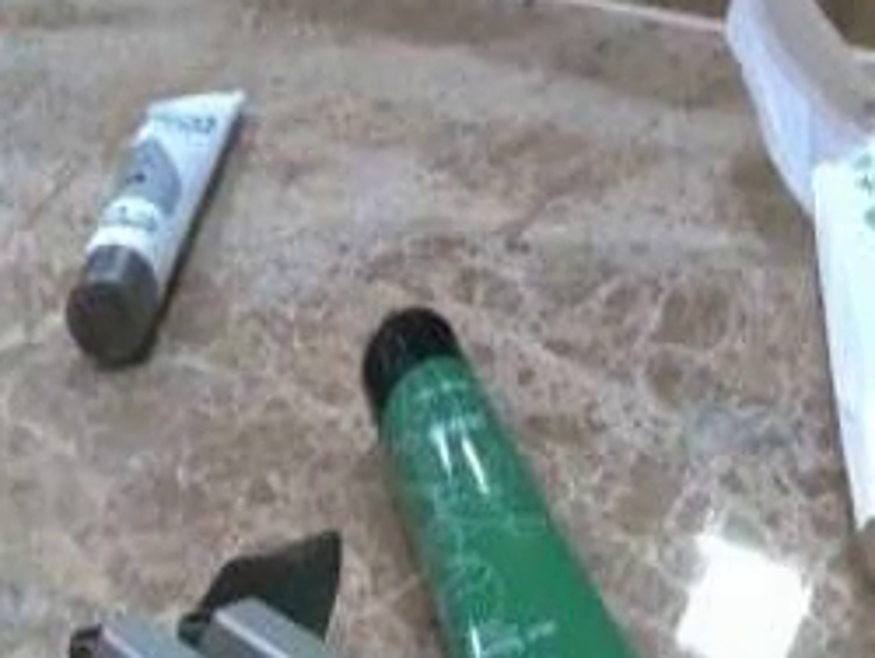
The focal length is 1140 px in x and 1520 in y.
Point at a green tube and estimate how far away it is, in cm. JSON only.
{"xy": [484, 516], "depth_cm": 22.4}
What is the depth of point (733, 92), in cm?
38.1
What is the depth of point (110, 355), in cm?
30.5
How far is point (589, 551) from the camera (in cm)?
24.5
